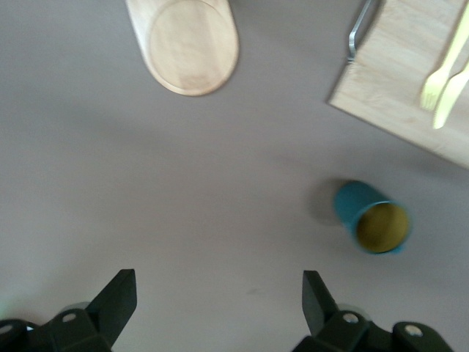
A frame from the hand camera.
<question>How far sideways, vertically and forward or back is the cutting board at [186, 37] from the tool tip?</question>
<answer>6.2 cm to the left, 24.2 cm up, 26.0 cm forward</answer>
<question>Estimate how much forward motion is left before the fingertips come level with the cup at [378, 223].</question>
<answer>approx. 27.9 cm</answer>
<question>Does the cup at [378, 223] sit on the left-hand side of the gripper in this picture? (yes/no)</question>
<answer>no</answer>
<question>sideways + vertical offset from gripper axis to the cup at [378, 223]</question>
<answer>23.3 cm to the right, 3.2 cm down</answer>
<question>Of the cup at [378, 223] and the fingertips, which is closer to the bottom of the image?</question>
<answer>the fingertips</answer>
